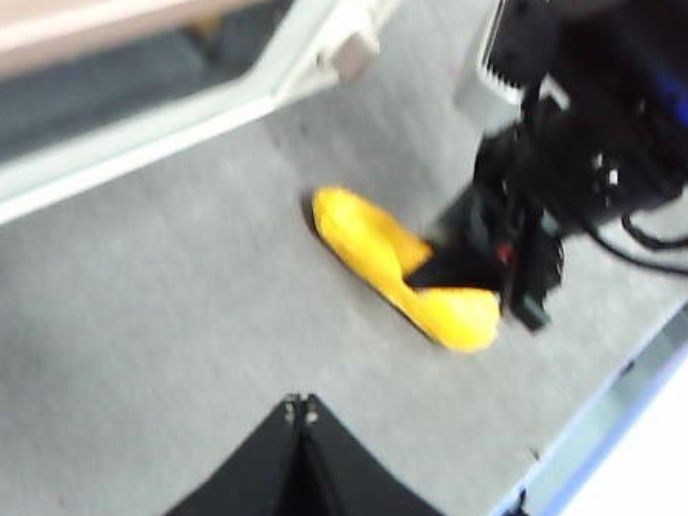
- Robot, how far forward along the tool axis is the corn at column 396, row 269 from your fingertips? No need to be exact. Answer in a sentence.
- Counting only the direction the gripper points, the corn at column 396, row 269 is ahead of the jaw tips by 0.27 meters.
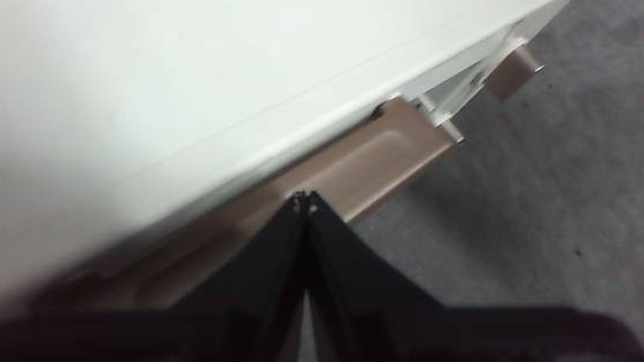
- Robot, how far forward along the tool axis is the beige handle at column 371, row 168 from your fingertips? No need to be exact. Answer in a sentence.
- Counting only the direction the gripper points, the beige handle at column 371, row 168 is ahead of the jaw tips by 0.04 meters.
